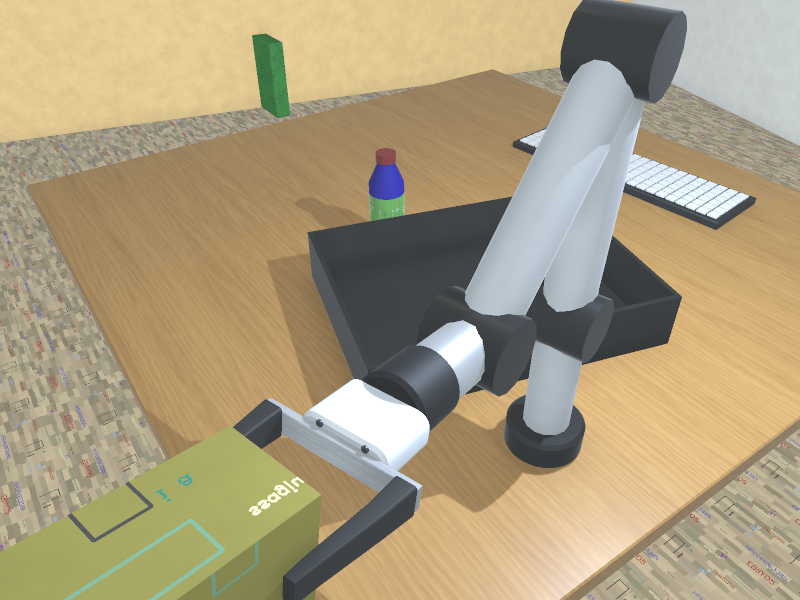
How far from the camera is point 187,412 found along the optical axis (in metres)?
0.769

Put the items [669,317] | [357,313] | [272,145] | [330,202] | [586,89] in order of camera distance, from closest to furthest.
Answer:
[586,89], [669,317], [357,313], [330,202], [272,145]

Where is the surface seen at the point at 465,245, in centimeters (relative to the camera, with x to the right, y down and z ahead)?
(10.2, -8.5, 104.0)

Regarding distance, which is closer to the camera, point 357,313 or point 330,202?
point 357,313

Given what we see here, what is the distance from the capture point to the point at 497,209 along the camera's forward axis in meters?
1.020

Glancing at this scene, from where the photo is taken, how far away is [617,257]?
3.014 feet

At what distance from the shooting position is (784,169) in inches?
108.12

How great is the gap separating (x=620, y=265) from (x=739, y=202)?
35.9cm

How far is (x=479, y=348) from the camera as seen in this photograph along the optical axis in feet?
1.560

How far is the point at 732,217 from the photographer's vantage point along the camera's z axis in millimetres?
1105

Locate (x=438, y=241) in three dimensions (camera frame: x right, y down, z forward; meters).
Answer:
(0.059, -0.089, 1.018)

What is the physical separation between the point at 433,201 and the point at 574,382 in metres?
0.582

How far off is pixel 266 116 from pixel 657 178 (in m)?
2.419

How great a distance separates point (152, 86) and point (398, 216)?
2.564 m

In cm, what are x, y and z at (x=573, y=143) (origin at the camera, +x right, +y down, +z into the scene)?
(12.5, -11.2, 48.0)

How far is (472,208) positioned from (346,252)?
0.201 meters

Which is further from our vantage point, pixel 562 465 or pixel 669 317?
pixel 669 317

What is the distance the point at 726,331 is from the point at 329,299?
1.717 ft

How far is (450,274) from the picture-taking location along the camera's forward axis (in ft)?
3.223

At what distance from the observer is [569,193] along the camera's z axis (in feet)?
1.587

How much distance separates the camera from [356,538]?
0.328 meters

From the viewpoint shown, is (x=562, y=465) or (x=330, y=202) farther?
(x=330, y=202)

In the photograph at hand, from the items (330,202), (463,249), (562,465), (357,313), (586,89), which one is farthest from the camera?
(330,202)
